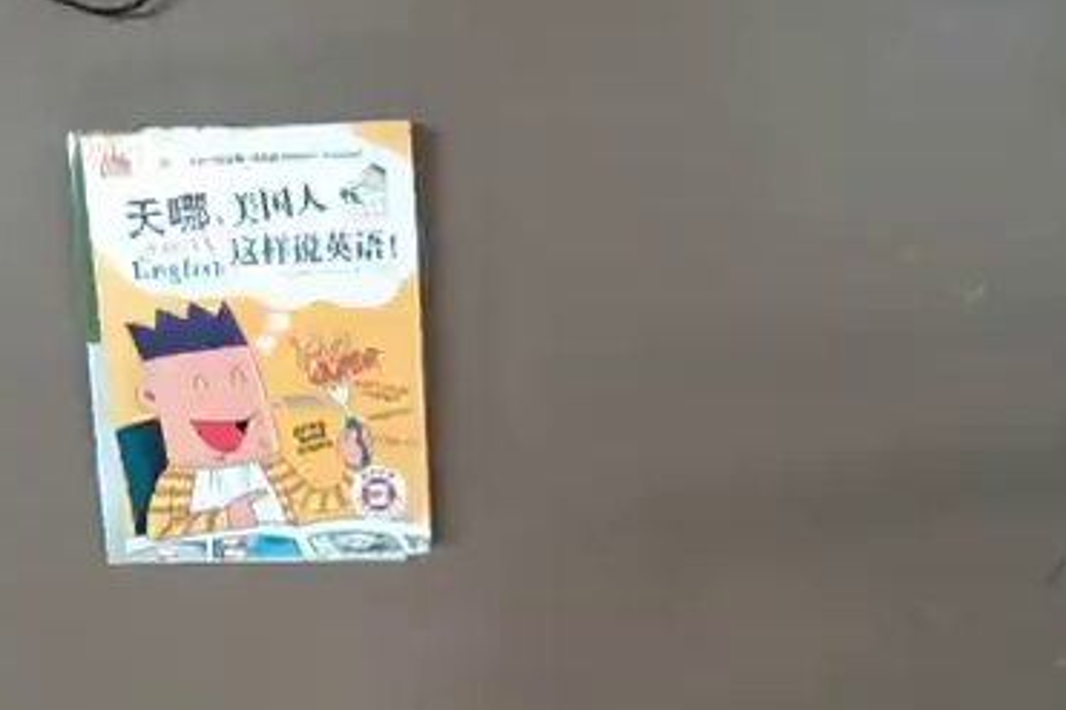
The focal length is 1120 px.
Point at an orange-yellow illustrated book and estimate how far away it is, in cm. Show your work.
Location: (257, 337)
Edges: (242, 127), (264, 557)
Apparent size = √((264 - 242)² + (557 - 127)²) = 431 px
Actual size ≈ 23.0 cm
Depth = focal length · actual size / apparent size = 1120 · 23.0 / 431 = 59.8 cm
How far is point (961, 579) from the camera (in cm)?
65.0
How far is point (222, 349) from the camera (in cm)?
59.6
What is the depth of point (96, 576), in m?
0.65
